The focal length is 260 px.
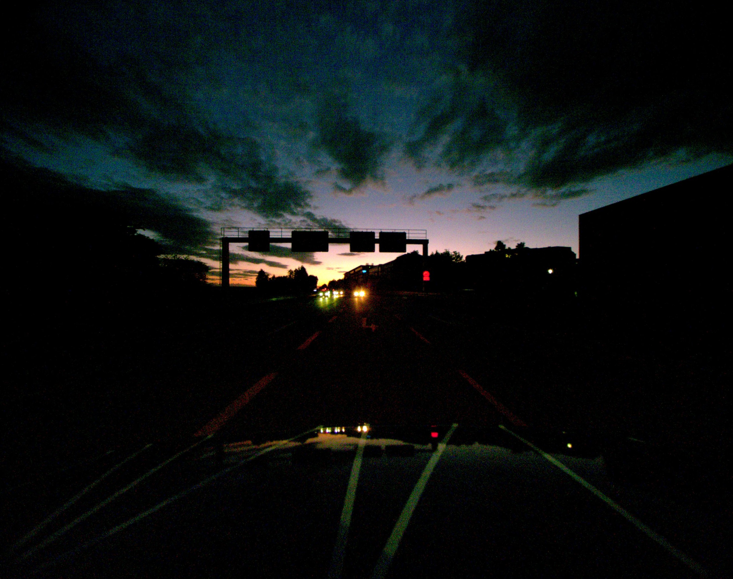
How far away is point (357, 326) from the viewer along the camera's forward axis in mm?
12116

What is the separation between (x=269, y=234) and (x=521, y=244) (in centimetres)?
4153

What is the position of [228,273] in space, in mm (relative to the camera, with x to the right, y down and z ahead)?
(-14593, -1634, 27643)

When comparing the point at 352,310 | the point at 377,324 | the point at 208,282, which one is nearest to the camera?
the point at 377,324

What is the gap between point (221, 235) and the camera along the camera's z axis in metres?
27.3

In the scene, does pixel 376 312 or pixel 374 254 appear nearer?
pixel 376 312

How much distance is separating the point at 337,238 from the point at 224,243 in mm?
11783

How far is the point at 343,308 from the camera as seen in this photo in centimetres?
2326

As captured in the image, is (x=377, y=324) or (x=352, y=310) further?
(x=352, y=310)

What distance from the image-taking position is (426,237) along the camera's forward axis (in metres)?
27.7

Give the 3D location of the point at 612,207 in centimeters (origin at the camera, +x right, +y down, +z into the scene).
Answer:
(4175, -1388, 4428)

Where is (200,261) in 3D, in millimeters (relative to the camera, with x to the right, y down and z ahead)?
(-16249, -2751, 25630)

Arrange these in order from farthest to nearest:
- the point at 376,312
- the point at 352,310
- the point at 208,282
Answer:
the point at 208,282 → the point at 352,310 → the point at 376,312

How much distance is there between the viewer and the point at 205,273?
89.0 ft

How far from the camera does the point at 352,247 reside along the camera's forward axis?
28.8 meters

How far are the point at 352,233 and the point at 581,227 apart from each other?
4852 cm

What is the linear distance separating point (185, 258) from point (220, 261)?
3.14 meters

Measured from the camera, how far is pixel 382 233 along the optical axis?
28.4 m

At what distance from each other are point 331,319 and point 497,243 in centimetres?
5808

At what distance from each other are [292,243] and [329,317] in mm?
14918

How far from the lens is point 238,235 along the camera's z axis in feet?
89.7

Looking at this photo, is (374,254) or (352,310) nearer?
(352,310)

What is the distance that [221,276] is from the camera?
27.3 metres
